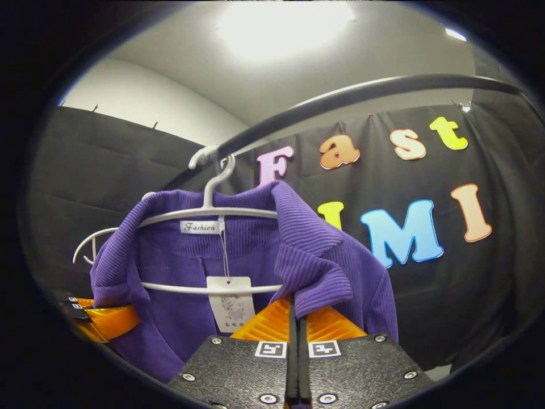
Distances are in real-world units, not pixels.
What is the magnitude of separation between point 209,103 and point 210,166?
211.6 centimetres

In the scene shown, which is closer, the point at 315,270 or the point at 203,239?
the point at 315,270

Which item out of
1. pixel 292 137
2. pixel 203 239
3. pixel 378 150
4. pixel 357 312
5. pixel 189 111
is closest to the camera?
pixel 357 312

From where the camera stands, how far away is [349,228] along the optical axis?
2.676ft

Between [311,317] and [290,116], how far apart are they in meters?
0.185

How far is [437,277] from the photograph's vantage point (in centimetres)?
48.1

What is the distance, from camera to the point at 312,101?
0.444ft

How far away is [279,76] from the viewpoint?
1532 mm

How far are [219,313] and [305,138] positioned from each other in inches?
46.47

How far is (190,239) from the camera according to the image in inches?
7.92

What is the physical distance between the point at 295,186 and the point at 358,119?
652mm

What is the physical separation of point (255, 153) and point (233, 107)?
1277 millimetres

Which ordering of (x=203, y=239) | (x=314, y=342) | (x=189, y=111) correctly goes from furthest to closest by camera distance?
1. (x=189, y=111)
2. (x=203, y=239)
3. (x=314, y=342)

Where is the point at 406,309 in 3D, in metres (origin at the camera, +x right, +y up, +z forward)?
(0.570, -0.531, 0.509)

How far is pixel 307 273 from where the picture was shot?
121mm

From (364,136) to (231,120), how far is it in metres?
1.734

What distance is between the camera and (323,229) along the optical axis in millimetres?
149

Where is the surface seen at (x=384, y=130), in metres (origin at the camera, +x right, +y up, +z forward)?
(0.635, 0.506, 0.842)

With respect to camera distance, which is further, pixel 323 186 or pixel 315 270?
pixel 323 186

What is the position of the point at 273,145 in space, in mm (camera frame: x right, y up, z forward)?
(1, 473, 1240)

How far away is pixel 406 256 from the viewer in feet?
2.012

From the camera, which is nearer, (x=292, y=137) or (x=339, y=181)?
(x=339, y=181)

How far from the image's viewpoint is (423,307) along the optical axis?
0.463 m
